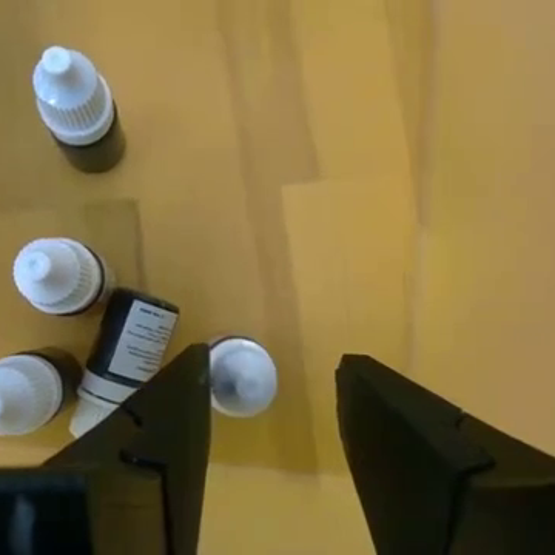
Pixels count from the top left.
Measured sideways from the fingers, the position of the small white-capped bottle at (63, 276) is 4.7 centimeters to the left.
